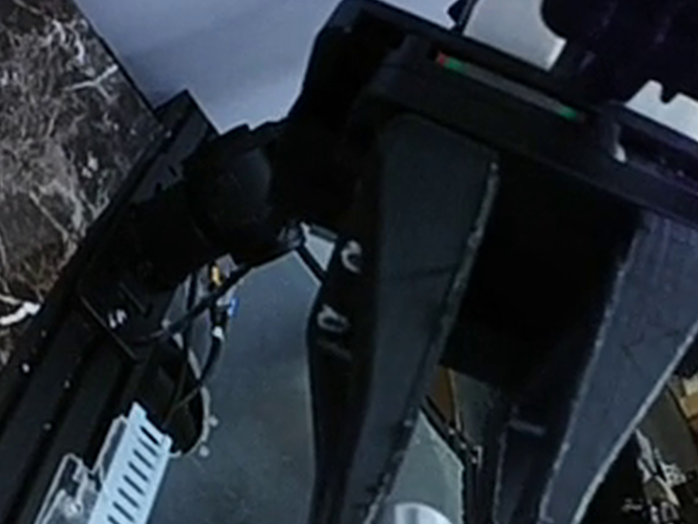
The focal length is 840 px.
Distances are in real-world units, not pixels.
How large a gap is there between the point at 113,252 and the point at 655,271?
0.481m

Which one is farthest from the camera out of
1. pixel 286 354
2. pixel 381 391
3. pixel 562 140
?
pixel 286 354

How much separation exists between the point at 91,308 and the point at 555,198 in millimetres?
434

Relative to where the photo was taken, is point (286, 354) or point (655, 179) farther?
point (286, 354)

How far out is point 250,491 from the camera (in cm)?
59.9

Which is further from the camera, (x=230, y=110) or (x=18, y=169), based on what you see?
(x=230, y=110)

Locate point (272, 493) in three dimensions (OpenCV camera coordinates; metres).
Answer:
(-0.060, 0.176, 0.620)

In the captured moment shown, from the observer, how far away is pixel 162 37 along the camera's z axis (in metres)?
0.732

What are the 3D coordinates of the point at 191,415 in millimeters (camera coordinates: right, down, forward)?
(-111, 108, 576)

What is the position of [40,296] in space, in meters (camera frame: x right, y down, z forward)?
(-0.190, 0.022, 0.493)

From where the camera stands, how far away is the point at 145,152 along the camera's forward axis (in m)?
0.670

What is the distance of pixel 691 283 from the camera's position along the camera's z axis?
0.134 meters

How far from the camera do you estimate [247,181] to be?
1.690ft

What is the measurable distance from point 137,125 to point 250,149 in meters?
0.203

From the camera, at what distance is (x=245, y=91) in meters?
0.755

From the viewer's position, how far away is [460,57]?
0.502ft

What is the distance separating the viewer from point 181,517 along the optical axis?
0.520 meters

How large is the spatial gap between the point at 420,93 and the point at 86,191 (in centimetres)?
48.0

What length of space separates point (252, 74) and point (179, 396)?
0.317 meters

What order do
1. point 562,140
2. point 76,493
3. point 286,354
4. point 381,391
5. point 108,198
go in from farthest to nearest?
point 286,354 → point 108,198 → point 76,493 → point 562,140 → point 381,391

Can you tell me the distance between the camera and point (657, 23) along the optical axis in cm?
10.8
